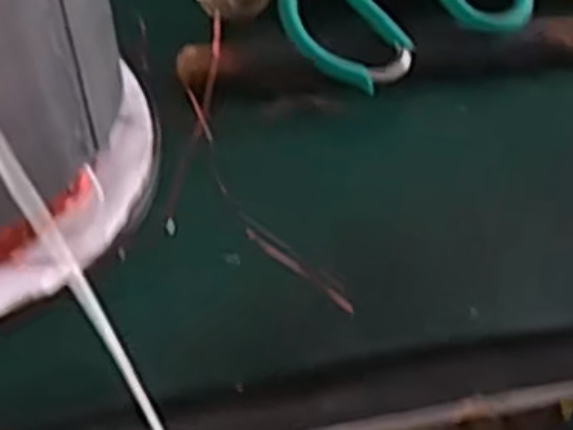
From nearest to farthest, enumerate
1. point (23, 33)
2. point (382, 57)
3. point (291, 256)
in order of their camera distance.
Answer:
point (23, 33)
point (291, 256)
point (382, 57)

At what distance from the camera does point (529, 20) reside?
482 mm

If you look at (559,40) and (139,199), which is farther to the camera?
(559,40)

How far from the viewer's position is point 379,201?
1.411 feet

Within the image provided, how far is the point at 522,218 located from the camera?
0.42m

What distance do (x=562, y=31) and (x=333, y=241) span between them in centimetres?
17.1

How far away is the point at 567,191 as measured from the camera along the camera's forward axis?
42.9cm

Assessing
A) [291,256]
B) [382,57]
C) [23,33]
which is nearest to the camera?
[23,33]

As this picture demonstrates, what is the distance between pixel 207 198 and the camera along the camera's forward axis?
42.8 cm

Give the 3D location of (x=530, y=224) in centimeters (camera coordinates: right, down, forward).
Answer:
(10.5, 0.4, 41.4)

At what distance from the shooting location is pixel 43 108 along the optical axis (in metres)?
0.34

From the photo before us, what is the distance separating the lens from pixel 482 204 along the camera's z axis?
425 millimetres

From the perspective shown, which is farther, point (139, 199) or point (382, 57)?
point (382, 57)

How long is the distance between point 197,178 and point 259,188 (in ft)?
0.09

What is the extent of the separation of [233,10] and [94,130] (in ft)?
0.46

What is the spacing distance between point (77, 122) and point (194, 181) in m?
0.08

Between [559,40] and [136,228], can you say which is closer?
[136,228]

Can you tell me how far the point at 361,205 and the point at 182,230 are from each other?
80mm

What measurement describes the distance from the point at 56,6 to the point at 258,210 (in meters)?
0.14

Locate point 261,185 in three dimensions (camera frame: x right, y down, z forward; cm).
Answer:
(-1.2, -1.3, 43.2)

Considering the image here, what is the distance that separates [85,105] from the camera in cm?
36.8

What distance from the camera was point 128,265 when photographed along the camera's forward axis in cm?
40.9

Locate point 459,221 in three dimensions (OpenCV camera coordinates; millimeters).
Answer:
(76, 3, 418)
